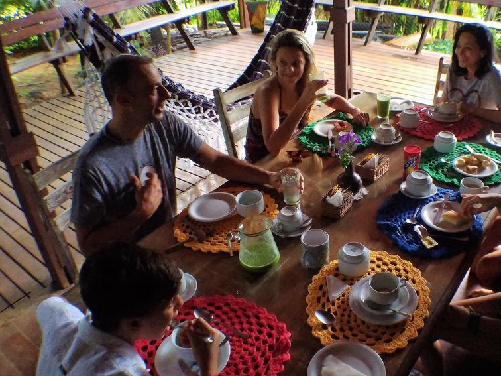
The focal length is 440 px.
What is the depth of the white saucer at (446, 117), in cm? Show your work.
Edges: (426, 111), (462, 118)
True span ≈ 17.7 cm
Span in pixels = sqrt((462 - 426)^2 + (118 - 111)^2) = 37 px
Distance = focal length * true span / span in pixels = 440 * 17.7 / 37 = 210.5 cm
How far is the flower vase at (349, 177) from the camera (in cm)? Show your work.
Edges: (352, 162), (337, 183)
True span ≈ 9.6 cm
Span in pixels = sqrt((352 - 337)^2 + (183 - 162)^2) = 26 px
Distance = focal length * true span / span in pixels = 440 * 9.6 / 26 = 162.5 cm
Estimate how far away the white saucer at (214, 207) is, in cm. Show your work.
Edges: (188, 214), (236, 201)
True span ≈ 17.8 cm
Span in pixels = sqrt((236 - 188)^2 + (214 - 201)^2) = 50 px
Distance = focal length * true span / span in pixels = 440 * 17.8 / 50 = 156.6 cm
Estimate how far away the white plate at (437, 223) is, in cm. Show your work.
Edges: (420, 213), (476, 218)
True span ≈ 18.3 cm
Span in pixels = sqrt((476 - 420)^2 + (218 - 213)^2) = 56 px
Distance = focal length * true span / span in pixels = 440 * 18.3 / 56 = 143.8 cm
